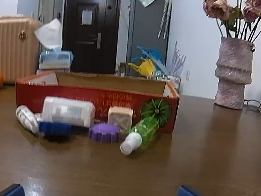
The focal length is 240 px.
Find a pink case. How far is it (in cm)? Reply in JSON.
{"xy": [1, 49], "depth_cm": 74.3}
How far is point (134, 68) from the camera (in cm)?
300.5
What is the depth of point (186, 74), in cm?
207.7
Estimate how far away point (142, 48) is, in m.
2.833
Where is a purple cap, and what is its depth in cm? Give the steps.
Position in the image: (105, 132)
Edges: (88, 132), (120, 132)
Apparent size = 120 - 88 = 32 px
True size ~ 5.1 cm
Distance from the camera = focal length * true size / apparent size = 240 * 5.1 / 32 = 38.2 cm
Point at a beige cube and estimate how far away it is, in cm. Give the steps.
Position in the image: (120, 117)
Edges: (107, 118), (131, 121)
Apparent size = sqrt((131 - 107)**2 + (121 - 118)**2) = 24 px
True size ~ 4.3 cm
Distance from the camera = focal length * true size / apparent size = 240 * 4.3 / 24 = 43.0 cm
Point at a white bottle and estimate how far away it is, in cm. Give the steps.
Position in the image: (68, 111)
Edges: (42, 108), (94, 115)
Apparent size = sqrt((94 - 42)**2 + (115 - 108)**2) = 52 px
True size ~ 8.9 cm
Distance from the camera = focal length * true size / apparent size = 240 * 8.9 / 52 = 41.1 cm
